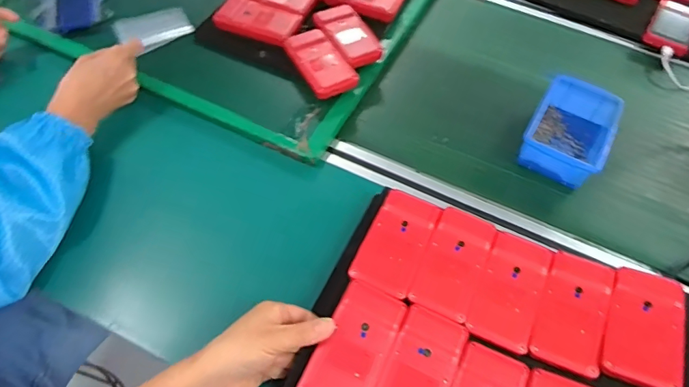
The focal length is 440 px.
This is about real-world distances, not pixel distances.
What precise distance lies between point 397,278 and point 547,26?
0.61 m

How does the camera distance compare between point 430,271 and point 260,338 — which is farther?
point 430,271

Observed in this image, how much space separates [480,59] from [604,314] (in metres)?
0.53

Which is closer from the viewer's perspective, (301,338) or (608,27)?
(301,338)

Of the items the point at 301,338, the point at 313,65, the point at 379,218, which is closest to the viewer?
the point at 301,338

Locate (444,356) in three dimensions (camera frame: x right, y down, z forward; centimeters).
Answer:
(9.4, 15.3, 40.8)

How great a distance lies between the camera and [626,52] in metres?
0.74

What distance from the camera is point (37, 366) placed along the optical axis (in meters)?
0.62

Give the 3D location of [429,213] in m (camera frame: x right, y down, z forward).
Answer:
(0.094, 0.022, 0.486)

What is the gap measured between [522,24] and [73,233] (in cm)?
78.6

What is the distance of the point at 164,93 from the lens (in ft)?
2.08

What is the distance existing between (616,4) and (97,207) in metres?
0.91

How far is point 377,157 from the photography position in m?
0.61

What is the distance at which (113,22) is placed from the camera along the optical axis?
713mm

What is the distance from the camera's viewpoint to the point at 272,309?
0.42 metres

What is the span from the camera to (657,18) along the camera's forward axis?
74.4cm

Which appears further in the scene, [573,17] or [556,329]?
[573,17]

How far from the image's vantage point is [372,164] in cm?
61.4

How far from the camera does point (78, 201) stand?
54.7 centimetres

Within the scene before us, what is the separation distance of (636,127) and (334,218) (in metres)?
0.51

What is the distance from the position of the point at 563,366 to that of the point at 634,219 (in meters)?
0.31

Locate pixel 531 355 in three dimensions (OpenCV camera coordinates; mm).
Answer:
(178, 154, 410)

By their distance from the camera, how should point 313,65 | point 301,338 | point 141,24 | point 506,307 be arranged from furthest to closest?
point 141,24 → point 313,65 → point 506,307 → point 301,338
